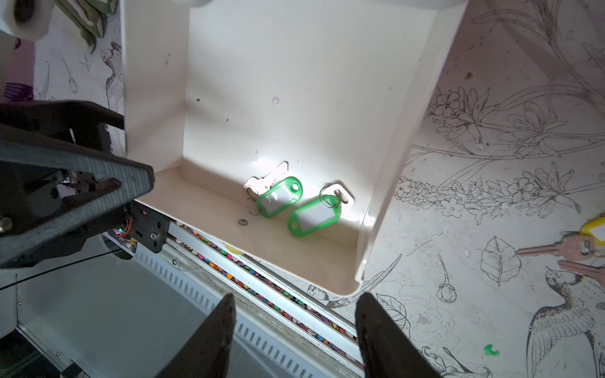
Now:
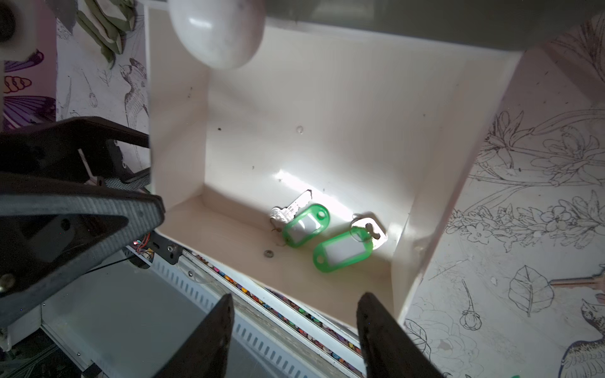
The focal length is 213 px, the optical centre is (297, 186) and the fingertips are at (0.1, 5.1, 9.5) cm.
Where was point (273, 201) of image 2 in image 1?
[249, 173]
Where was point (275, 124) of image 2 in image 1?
[251, 96]
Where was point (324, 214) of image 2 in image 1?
[298, 186]
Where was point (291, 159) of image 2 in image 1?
[267, 131]
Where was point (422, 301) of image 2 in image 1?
[401, 277]
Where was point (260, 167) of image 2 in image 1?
[237, 140]
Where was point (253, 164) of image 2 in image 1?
[230, 137]
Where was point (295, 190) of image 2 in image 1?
[271, 162]
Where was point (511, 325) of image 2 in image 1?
[483, 295]
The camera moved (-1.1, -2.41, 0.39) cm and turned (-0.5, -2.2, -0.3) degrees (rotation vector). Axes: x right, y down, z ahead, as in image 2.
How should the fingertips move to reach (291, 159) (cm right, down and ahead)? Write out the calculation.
Match in image 1: (267, 131)
Lens distortion: small, but non-square pixels can throw off triangulation
Depth by eye ≈ 18.4 cm
Right of the camera ≈ -0.5 cm
Down from the camera ≈ -2.1 cm
From the fingertips = (right, down, depth) − fingertips = (-0.5, -2.1, 18.4) − (0.1, 5.1, 9.5) = (-0.6, -7.2, 8.9) cm
Between the fingers? no
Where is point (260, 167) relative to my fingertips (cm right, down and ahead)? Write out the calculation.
Match in image 1: (237, 140)
Lens distortion: small, but non-square pixels can throw off triangulation
Depth by eye ≈ 20.0 cm
Right of the camera ≈ -3.5 cm
Down from the camera ≈ -1.6 cm
From the fingertips = (right, down, depth) − fingertips = (-3.5, -1.6, 20.0) − (0.1, 5.1, 9.5) = (-3.6, -6.7, 10.5) cm
Between the fingers? no
